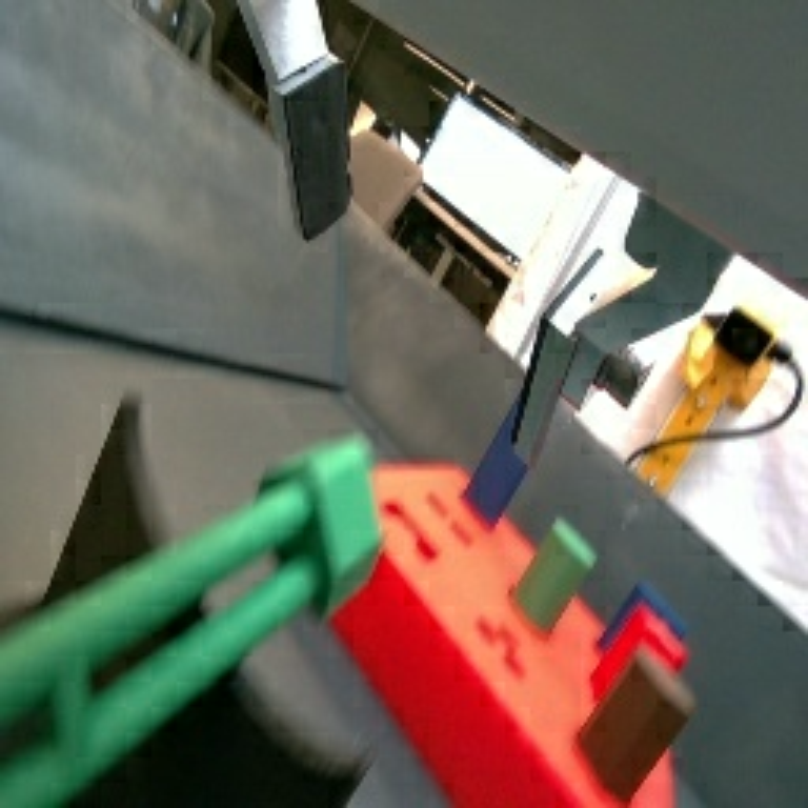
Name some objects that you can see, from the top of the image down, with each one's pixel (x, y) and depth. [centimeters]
1. white monitor: [484, 168], 207.3 cm
2. yellow device: [727, 364], 52.0 cm
3. blue block: [503, 471], 41.5 cm
4. green cylinder block: [550, 582], 32.3 cm
5. blue block: [642, 594], 36.8 cm
6. red block: [645, 629], 30.1 cm
7. red block: [493, 705], 24.0 cm
8. brown block: [626, 736], 23.7 cm

